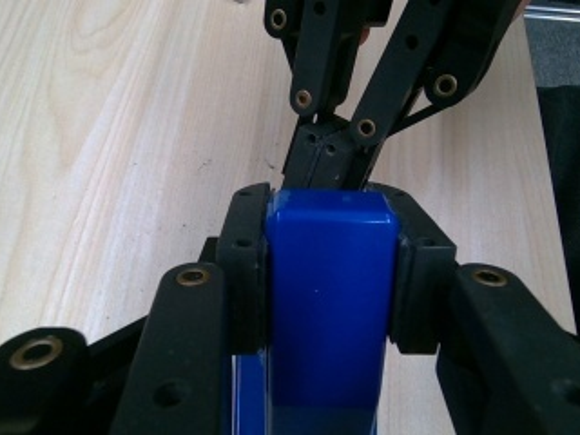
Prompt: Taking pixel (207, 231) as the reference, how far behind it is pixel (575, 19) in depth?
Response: About 866 millimetres

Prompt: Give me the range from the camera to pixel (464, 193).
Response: About 189 millimetres

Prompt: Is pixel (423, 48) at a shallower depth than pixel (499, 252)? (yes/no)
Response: Yes

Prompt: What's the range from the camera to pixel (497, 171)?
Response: About 193 millimetres

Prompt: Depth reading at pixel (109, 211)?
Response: About 188 millimetres

